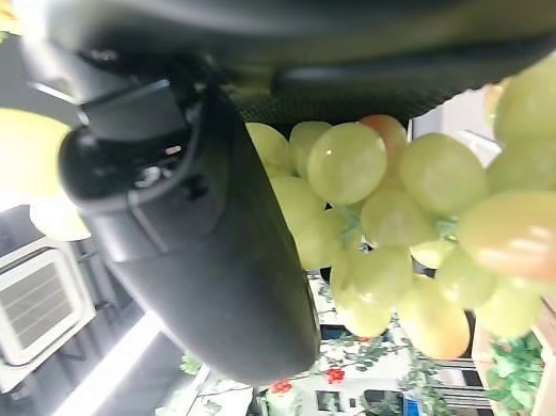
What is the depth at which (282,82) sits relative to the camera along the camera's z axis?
0.059 meters

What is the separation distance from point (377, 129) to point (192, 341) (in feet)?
0.247

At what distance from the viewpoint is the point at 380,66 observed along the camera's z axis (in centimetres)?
5.4

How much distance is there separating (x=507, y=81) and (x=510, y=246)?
0.193 feet

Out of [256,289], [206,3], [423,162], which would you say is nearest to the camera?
[206,3]

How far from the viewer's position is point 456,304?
0.316 feet

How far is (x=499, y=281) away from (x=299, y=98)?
0.263 ft

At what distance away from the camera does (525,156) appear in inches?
3.58

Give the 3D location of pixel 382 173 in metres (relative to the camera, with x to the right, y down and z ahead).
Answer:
(0.031, -0.011, 0.095)

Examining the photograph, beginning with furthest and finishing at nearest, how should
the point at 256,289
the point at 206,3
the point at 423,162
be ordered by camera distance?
1. the point at 423,162
2. the point at 256,289
3. the point at 206,3

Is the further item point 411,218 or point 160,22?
point 411,218

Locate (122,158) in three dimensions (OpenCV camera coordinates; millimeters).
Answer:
(-26, -8, 55)

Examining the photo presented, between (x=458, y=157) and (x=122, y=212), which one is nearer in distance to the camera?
(x=122, y=212)

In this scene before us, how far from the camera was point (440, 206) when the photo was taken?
93mm

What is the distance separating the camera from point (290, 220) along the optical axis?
98 mm

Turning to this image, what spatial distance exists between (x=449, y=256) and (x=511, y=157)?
3.4cm

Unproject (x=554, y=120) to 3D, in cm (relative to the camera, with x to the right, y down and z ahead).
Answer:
(8.5, -2.7, 9.5)

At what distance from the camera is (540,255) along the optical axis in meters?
0.068

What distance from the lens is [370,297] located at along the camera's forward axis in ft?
0.321

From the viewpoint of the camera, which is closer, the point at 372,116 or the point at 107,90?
the point at 107,90

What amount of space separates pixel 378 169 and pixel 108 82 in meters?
0.068

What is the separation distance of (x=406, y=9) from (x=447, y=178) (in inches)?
2.33

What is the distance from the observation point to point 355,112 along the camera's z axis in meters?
0.091
